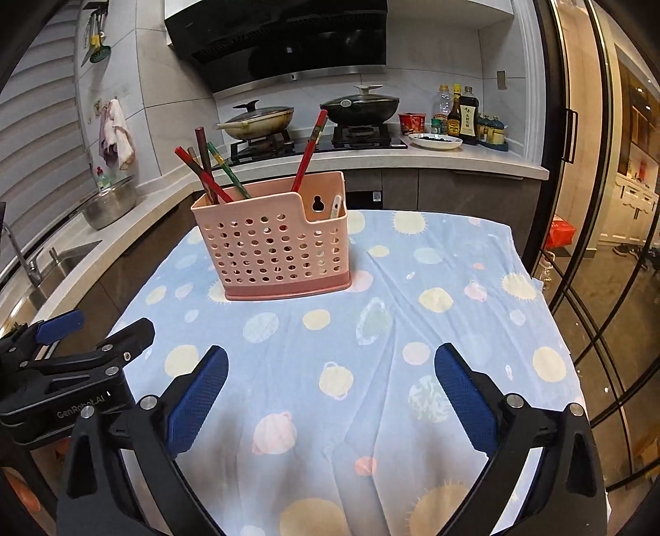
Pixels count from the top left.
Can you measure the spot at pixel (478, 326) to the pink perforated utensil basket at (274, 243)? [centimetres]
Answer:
approx. 26.3 cm
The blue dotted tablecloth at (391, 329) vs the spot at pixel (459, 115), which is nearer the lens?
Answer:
the blue dotted tablecloth at (391, 329)
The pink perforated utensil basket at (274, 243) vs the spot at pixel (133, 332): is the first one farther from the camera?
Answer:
yes
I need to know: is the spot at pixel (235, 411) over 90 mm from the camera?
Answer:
yes
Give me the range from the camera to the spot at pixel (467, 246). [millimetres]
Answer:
approx. 396 mm
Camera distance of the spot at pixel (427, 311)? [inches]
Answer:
approx. 11.7 in
